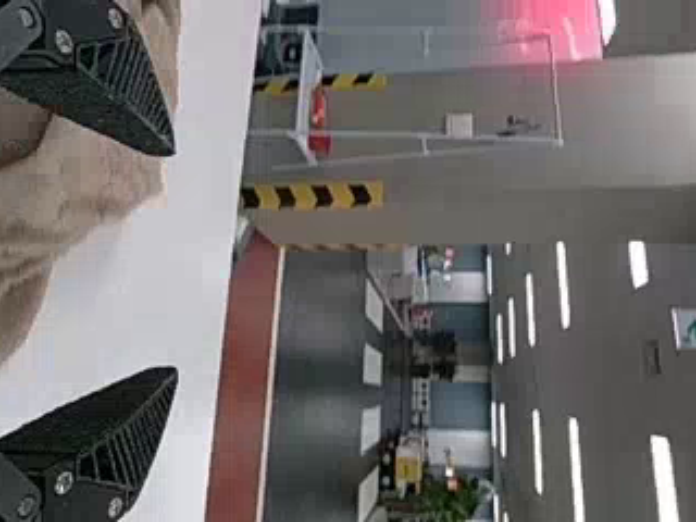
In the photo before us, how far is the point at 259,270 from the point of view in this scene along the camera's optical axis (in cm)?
295.8

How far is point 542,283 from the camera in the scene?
25.061ft

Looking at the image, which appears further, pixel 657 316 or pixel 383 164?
pixel 657 316

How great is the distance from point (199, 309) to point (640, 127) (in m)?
2.220

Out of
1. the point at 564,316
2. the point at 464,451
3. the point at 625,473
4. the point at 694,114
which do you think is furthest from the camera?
the point at 464,451

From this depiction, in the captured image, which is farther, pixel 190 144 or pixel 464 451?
pixel 464 451

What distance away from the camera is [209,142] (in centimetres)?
59.1

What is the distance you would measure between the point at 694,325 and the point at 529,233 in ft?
3.624

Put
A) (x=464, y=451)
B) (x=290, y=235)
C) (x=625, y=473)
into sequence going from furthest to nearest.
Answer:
(x=464, y=451)
(x=625, y=473)
(x=290, y=235)

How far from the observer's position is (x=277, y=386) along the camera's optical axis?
10.707 ft

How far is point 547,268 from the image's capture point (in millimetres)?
7286

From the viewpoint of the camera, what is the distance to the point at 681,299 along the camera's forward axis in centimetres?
312.3

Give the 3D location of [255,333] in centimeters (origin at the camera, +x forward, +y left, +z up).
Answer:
(289.5, 56.4, -44.4)

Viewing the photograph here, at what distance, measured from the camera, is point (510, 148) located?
2.102 metres

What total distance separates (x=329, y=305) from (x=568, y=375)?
3.464 meters

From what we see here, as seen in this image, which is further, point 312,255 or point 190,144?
point 312,255

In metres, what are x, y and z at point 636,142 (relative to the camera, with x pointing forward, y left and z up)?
(2.058, -1.281, 0.528)

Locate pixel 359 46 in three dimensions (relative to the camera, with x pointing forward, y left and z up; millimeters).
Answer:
(2570, -65, 1173)

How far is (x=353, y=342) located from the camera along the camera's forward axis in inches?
231.78

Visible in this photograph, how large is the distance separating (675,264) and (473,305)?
11582mm

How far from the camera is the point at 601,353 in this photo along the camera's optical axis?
476.0 centimetres

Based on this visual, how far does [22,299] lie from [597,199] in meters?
2.321

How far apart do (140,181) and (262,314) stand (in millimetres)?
2618
